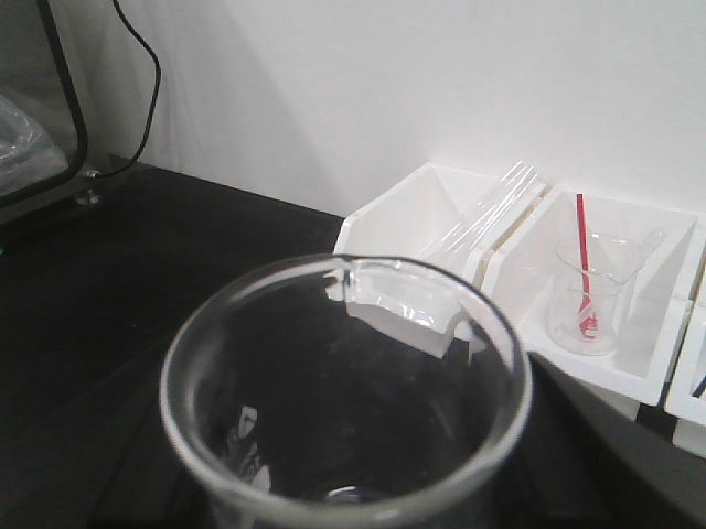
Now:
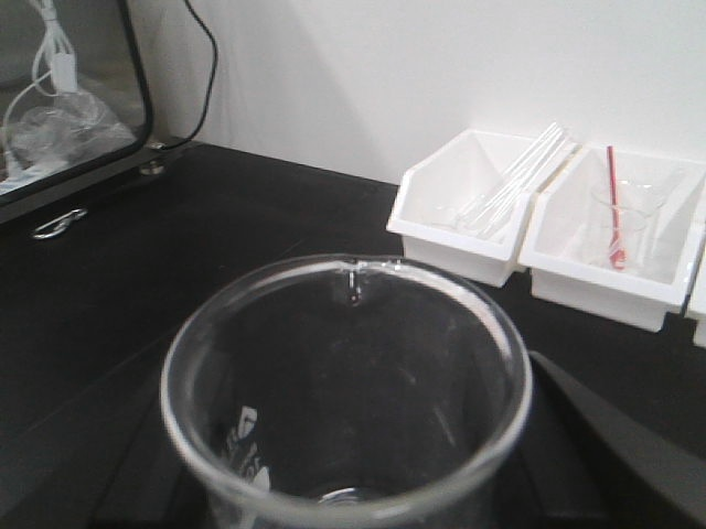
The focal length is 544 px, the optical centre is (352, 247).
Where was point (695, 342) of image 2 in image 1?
[675, 442]
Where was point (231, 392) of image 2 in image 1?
on the gripper
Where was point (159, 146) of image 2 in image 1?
[93, 173]
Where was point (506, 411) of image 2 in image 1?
on the gripper
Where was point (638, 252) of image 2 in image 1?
[612, 319]
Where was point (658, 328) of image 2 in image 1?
[632, 418]
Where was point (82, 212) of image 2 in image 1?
[1, 250]
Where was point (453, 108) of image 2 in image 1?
[411, 140]
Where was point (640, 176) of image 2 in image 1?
[617, 226]
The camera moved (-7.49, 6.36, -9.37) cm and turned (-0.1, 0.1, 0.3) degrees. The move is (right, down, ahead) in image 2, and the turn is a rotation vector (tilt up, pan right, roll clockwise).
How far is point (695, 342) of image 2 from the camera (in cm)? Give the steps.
In image 1: (675, 442)
Lens distortion: small
With the camera's turn undone = (675, 442) rotated by (0.1, -0.1, -0.3) degrees = (675, 439)
Shift in y = 439 - 342 = 97 px
Pixels from centre = 439 - 247 = 192 px
Depth = (focal length * move down - pixels from centre * move ahead) / shift = (544 * 6.36 - 192 * (-9.37)) / 97 = (3459.84 - (-1799.04)) / 97 = 5258.88 / 97 = 54.2 cm
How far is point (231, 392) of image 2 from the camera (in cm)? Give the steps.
In image 1: it moves with the camera, so can't triangulate
Estimated depth ~ 10.6 cm
